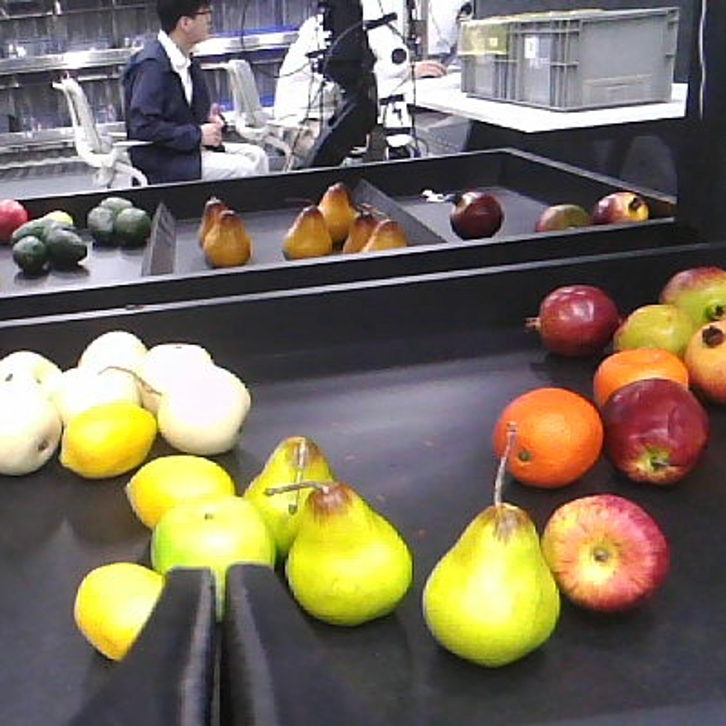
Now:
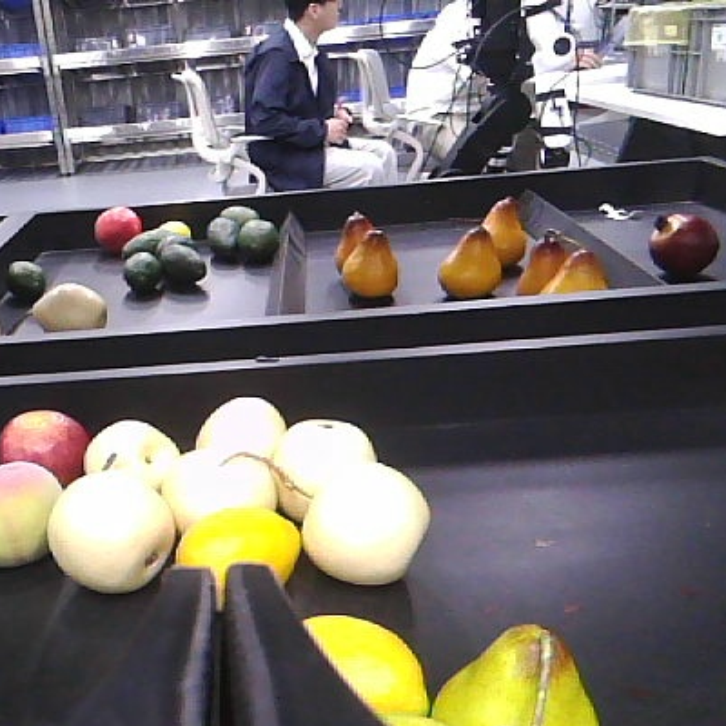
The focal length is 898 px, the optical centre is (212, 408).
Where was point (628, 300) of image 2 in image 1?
[418, 254]
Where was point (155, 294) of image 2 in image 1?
[42, 273]
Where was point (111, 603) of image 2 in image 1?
[15, 481]
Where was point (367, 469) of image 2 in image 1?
[206, 371]
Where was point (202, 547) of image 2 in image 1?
[79, 429]
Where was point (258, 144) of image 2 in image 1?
[138, 148]
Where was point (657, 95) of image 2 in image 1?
[485, 98]
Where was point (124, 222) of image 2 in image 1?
[11, 213]
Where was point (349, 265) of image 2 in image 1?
[208, 242]
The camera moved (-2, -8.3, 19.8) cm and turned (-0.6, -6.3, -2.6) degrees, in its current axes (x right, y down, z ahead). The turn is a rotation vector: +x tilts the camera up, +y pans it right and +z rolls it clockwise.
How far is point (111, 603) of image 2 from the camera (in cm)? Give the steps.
In image 1: (15, 481)
Lens distortion: small
Corrected for the turn = (15, 481) rotated by (0.6, 6.3, 2.6) degrees = (114, 464)
Disparity in y = 464 - 603 = -139 px
Pixels from centre = 464 - 408 = 56 px
Depth = (focal length · move down - pixels from centre · move ahead) / disparity = (898 · (-8.3) - 56 · 19.8) / (-139) = (-7453.4 - 1108.8) / (-139) = -8562.2 / (-139) = 61.6 cm
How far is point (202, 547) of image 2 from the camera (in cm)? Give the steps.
In image 1: (79, 429)
Lens distortion: small
Corrected for the turn = (79, 429) rotated by (0.6, 6.3, 2.6) degrees = (178, 416)
Disparity in y = 416 - 547 = -131 px
Pixels from centre = 416 - 408 = 8 px
Depth = (focal length · move down - pixels from centre · move ahead) / disparity = (898 · (-8.3) - 8 · 19.8) / (-131) = (-7453.4 - 158.4) / (-131) = -7611.8 / (-131) = 58.1 cm
